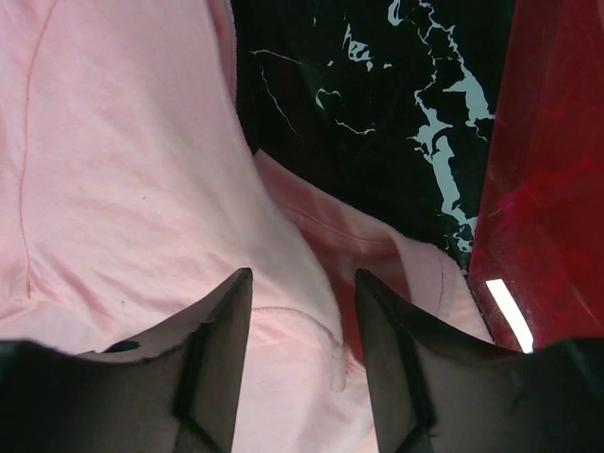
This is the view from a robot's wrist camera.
1. How far away does the spot at pixel (x=388, y=305) sit from the point where this was shot in cm?
10.4 cm
2. 7 cm — is the spot at pixel (x=255, y=159) closer than that to the camera? True or false?
false
3. Guess how far the spot at pixel (x=268, y=247) is from the lens. [cm]
14.8 cm
